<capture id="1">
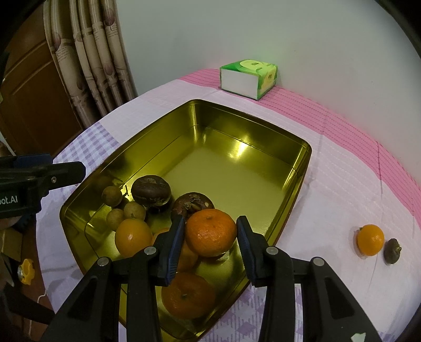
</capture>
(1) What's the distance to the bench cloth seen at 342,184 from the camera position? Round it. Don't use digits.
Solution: Seventeen centimetres
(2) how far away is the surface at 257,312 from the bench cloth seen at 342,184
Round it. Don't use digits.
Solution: Nineteen centimetres
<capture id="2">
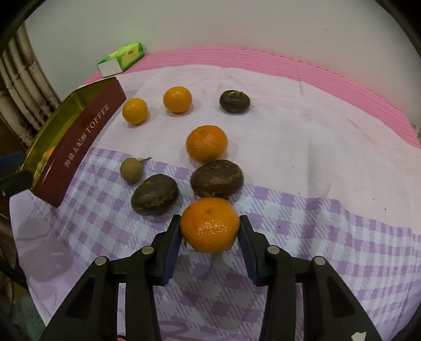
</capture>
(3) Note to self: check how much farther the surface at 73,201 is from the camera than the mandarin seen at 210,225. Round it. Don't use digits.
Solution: Five centimetres
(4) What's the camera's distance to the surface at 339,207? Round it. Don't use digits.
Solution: Eleven centimetres
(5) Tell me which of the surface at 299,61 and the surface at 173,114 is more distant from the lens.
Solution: The surface at 299,61
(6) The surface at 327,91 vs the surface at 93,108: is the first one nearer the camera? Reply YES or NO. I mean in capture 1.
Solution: YES
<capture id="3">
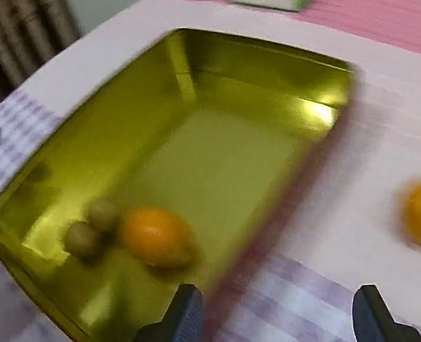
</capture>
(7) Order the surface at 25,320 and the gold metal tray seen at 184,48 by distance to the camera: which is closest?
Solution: The surface at 25,320
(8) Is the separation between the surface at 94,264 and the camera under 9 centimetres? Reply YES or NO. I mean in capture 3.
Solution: NO
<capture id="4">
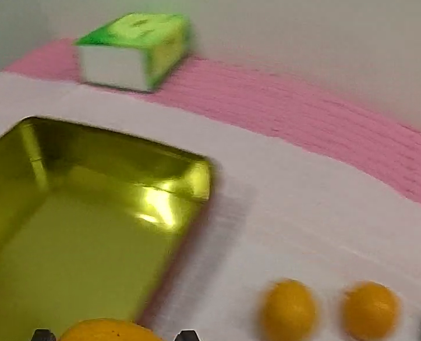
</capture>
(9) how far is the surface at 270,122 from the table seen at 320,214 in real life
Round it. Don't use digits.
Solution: Thirteen centimetres
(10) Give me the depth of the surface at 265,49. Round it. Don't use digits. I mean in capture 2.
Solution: Thirty centimetres
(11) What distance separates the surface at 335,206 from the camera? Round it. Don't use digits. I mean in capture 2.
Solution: Eleven centimetres
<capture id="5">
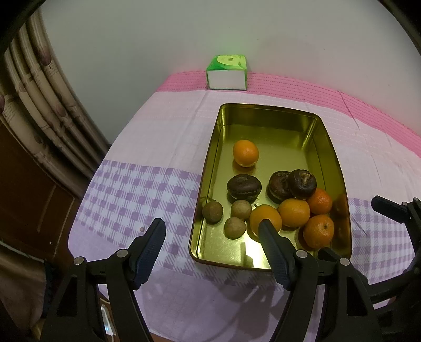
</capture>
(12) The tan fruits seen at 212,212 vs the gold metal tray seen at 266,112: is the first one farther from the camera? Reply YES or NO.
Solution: NO
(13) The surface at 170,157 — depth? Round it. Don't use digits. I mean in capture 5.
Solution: Twenty-six centimetres
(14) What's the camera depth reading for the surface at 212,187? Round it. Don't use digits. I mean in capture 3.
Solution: Twenty-five centimetres
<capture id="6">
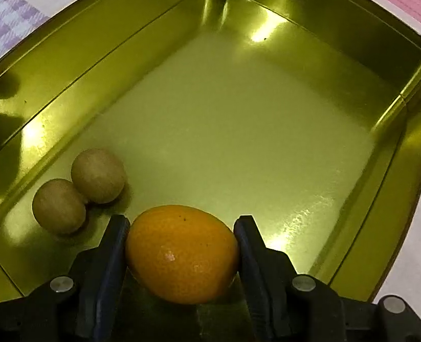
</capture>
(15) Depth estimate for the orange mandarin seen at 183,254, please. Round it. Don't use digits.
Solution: Ten centimetres
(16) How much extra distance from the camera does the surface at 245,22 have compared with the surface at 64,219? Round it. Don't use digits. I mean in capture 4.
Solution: Eighteen centimetres
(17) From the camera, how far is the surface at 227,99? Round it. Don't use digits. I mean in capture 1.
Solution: Thirty centimetres
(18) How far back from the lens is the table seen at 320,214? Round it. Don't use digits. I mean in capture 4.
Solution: Twenty-nine centimetres
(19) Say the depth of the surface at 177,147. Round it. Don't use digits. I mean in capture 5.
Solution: Twenty-seven centimetres
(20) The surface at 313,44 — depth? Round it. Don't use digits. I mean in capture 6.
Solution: Nineteen centimetres
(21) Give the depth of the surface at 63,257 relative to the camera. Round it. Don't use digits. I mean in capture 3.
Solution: Twenty-four centimetres
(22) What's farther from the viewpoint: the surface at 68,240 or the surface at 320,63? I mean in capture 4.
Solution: The surface at 320,63
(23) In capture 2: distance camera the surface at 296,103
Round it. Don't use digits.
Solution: Twenty centimetres
